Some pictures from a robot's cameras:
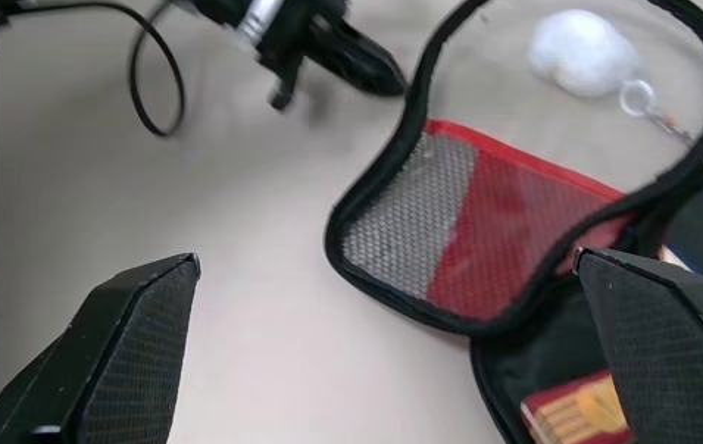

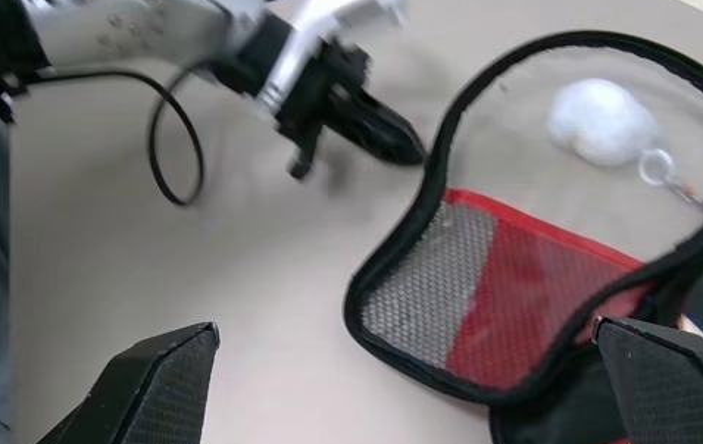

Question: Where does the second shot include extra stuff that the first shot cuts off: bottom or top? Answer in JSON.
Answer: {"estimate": "top"}

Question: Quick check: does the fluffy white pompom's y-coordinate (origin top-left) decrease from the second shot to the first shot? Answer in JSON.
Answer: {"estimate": "yes"}

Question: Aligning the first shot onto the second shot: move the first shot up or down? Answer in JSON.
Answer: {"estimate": "down"}

